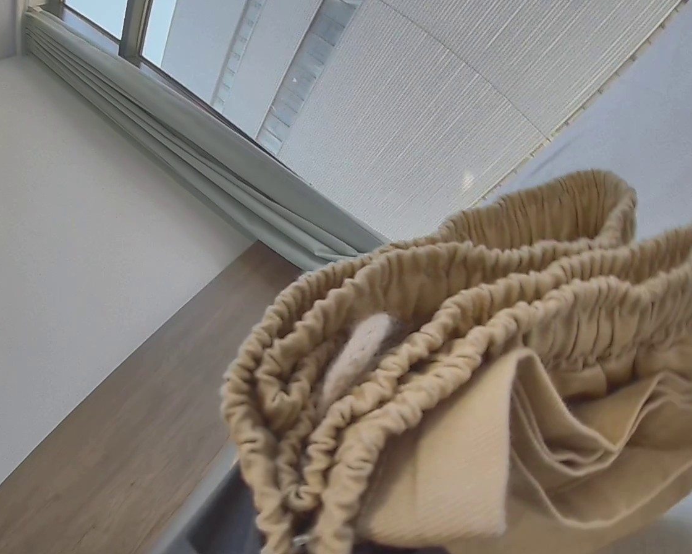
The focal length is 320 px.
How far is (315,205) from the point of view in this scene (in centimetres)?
111.4

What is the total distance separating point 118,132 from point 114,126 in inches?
2.06

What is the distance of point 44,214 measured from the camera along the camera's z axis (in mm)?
870

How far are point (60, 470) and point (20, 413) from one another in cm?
20.3

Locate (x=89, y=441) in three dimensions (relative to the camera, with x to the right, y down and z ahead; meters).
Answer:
(-0.659, 0.445, 0.626)

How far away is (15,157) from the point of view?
2.901ft

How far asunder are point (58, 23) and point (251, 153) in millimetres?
1459

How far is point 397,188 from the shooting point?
3.395 ft

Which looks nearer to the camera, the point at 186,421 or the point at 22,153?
the point at 186,421

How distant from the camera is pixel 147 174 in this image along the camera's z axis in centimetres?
120.8

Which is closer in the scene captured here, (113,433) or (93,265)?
(113,433)

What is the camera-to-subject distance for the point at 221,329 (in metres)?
1.004

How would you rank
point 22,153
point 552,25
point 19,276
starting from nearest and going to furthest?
1. point 552,25
2. point 19,276
3. point 22,153

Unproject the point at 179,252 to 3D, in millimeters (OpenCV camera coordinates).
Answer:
(-625, -91, 1105)

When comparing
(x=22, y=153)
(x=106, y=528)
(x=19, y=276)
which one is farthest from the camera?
(x=22, y=153)

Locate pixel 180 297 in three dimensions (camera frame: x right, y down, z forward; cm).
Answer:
(-57.0, 7.3, 101.8)

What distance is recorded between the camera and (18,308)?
0.687m

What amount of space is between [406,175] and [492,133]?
0.966ft

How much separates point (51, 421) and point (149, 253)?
25.74 inches

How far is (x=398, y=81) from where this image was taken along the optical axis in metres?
0.850

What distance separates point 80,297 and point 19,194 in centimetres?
56.5

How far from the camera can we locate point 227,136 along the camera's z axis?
1.057m
